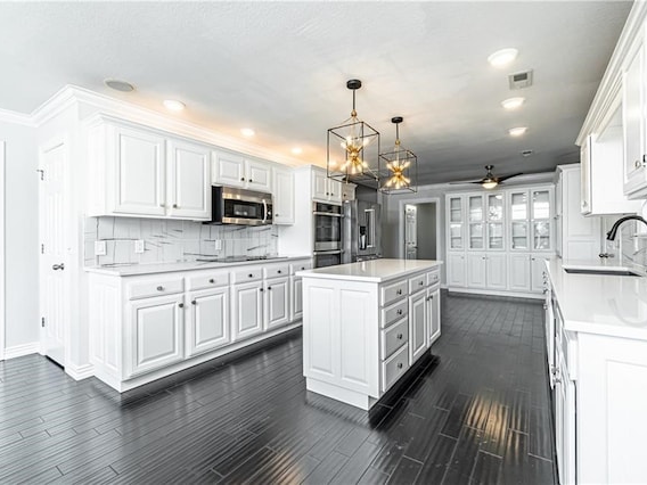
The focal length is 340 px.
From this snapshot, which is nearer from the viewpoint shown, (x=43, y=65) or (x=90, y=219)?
(x=43, y=65)

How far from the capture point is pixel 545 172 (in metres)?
6.65

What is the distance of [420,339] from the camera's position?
3.09m

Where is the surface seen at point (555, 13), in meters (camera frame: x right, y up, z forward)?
(1.32, 1.30, 1.93)

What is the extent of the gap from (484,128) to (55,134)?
14.7 feet

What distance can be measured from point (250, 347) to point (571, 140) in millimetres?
4845

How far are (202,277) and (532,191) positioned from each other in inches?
252

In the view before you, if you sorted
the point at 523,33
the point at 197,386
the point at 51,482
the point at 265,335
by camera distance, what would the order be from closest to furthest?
1. the point at 51,482
2. the point at 523,33
3. the point at 197,386
4. the point at 265,335

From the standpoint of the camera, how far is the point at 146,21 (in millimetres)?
1971

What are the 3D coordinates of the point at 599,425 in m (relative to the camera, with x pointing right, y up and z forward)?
(0.87, -0.57, 1.06)

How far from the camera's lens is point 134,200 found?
2970mm

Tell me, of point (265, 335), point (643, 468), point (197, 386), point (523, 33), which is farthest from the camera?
point (265, 335)

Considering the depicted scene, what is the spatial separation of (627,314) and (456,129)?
3275 mm

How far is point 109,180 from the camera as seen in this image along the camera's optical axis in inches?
112

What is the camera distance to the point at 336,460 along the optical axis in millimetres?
1809

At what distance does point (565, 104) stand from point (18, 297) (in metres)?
5.73

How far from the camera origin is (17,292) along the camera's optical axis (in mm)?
3397

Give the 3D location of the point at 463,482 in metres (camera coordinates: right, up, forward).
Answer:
(0.68, -1.17, 1.66)

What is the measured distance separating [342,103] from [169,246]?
2320mm

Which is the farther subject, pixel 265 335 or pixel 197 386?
pixel 265 335

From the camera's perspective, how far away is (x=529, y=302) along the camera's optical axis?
20.1 feet

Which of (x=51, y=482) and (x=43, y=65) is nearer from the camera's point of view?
(x=51, y=482)

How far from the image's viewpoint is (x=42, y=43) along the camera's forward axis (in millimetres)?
2189
